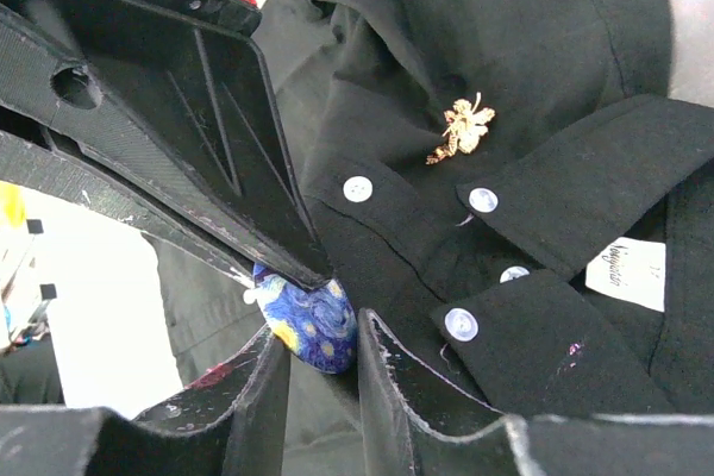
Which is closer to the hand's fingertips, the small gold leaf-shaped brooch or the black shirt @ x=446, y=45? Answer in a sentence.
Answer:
The small gold leaf-shaped brooch, it's closer.
